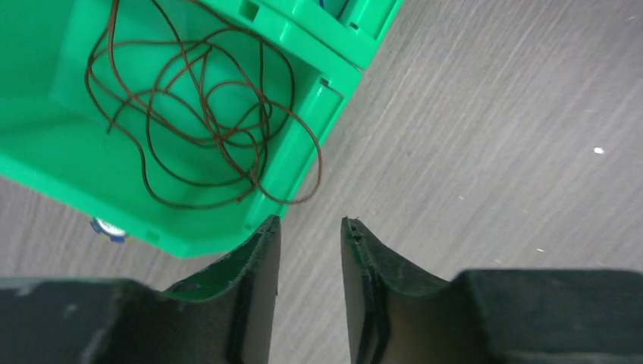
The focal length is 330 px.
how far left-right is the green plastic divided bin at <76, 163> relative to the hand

Probably 4.9 inches to the left.

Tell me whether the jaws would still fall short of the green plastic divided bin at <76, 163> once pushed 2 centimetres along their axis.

Yes

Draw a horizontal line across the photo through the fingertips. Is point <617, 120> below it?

No.

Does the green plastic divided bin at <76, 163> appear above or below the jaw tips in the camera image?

In the camera image, the green plastic divided bin at <76, 163> is above the jaw tips.

